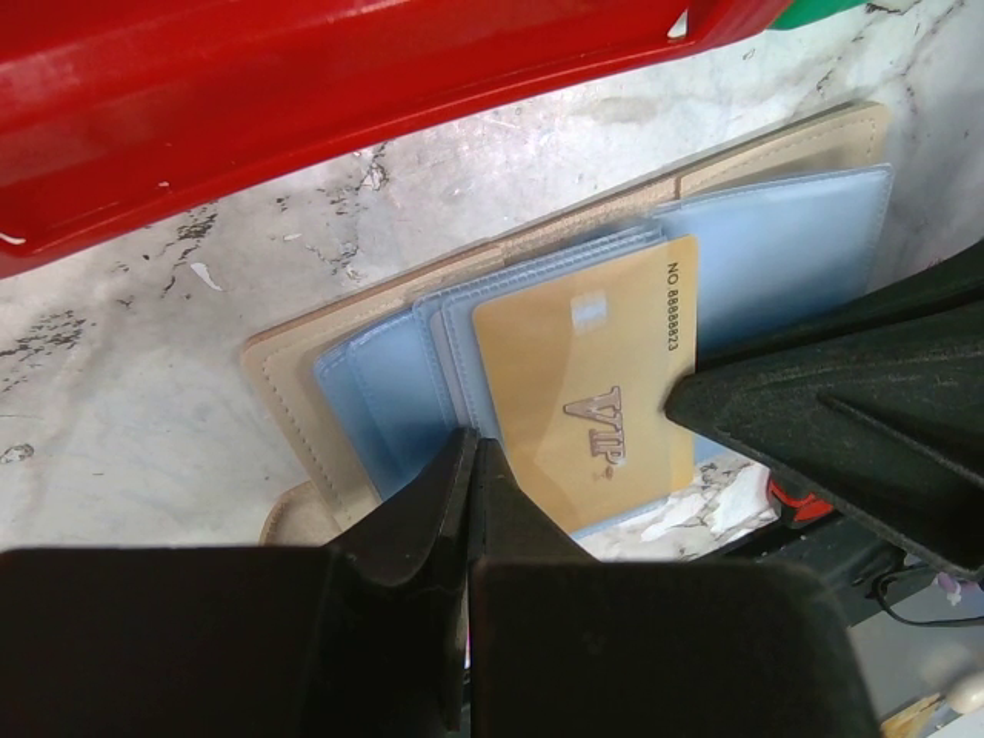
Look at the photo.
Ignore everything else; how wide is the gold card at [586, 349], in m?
Roughly 0.053 m.
